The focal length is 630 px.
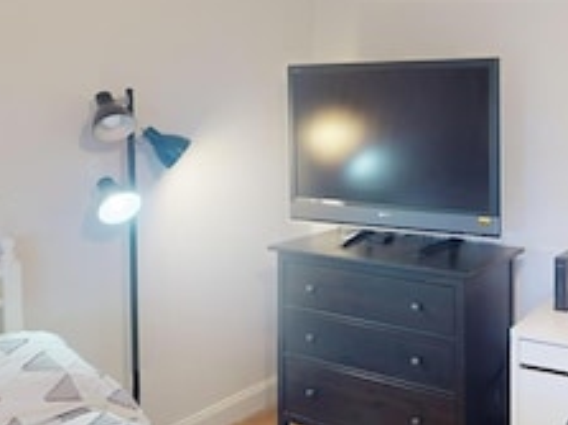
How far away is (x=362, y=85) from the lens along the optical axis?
9.18ft

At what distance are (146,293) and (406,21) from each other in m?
1.73

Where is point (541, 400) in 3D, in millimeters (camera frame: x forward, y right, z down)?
(2142, 921, 690)

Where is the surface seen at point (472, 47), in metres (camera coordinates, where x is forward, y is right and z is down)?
(2.84, 0.88, -0.78)

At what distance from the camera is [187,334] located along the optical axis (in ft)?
10.4

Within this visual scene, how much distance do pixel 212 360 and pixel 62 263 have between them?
2.89 ft

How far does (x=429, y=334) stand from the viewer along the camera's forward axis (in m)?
2.46

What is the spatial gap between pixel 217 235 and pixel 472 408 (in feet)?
4.85

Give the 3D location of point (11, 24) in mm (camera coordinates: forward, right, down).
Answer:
(2550, -863, -651)

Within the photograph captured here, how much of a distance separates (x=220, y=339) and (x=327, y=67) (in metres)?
1.41

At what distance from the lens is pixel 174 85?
3.01 m

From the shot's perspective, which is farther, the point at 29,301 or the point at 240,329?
the point at 240,329

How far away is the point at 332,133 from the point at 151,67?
779 mm

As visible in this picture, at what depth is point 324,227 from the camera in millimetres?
3589

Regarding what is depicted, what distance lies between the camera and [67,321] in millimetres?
2777

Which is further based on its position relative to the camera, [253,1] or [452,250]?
[253,1]

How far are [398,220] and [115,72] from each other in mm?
1265

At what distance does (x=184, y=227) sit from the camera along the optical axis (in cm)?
315

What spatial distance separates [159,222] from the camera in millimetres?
3051

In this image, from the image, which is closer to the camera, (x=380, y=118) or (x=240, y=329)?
(x=380, y=118)

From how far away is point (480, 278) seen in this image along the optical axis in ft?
7.97
